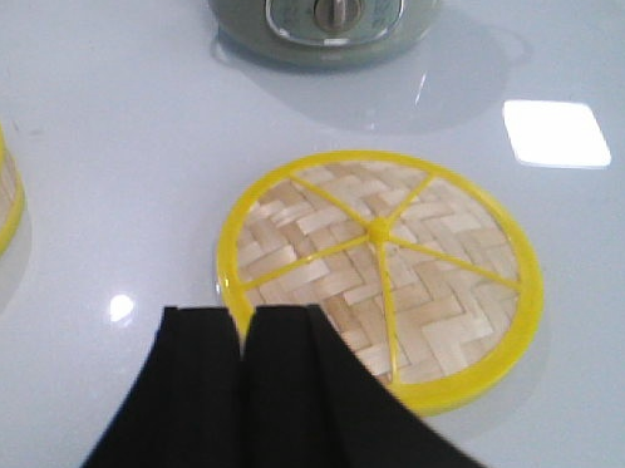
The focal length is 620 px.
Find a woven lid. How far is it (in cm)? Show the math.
Position in the image: (417, 264)
Endpoints: (238, 202), (531, 336)
Size in the image = √((531 - 238)² + (336 - 202)²) = 322 px
True size ≈ 21.4 cm
Distance from the camera = focal length · true size / size in the image = 620 · 21.4 / 322 = 41.2 cm
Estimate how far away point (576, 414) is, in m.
0.375
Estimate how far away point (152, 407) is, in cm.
8.6
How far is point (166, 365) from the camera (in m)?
0.095
